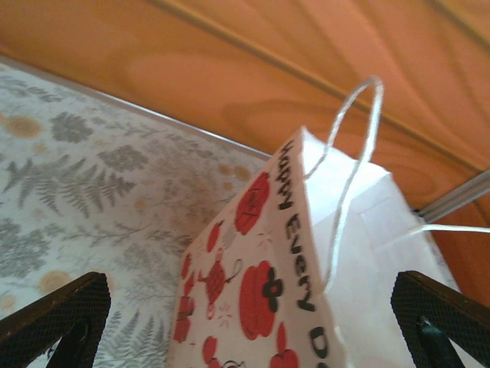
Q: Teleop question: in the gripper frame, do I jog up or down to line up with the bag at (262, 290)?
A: down
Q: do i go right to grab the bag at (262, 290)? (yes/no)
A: yes
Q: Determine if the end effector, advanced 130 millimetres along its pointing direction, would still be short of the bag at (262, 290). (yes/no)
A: no
